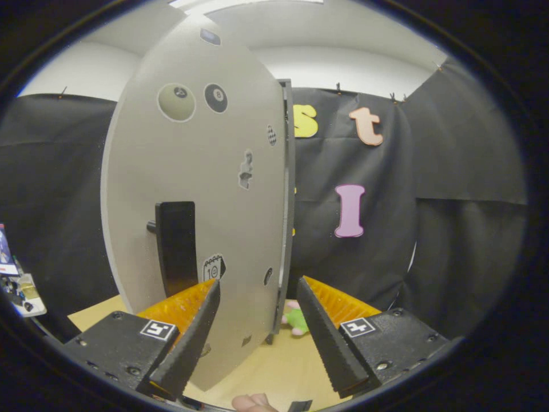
How much extra depth does the point at (x=355, y=249) have over the small pink-and-green soft toy seen at (x=296, y=319)? -> 38.0 centimetres.
What's the camera's distance to the point at (x=315, y=176)? -> 93.6 centimetres.
Say how far the small pink-and-green soft toy seen at (x=296, y=319) is from the point at (x=389, y=195). -> 79.9 centimetres.
What's the distance to the point at (x=400, y=158) from the camera position? -> 79.8 centimetres.
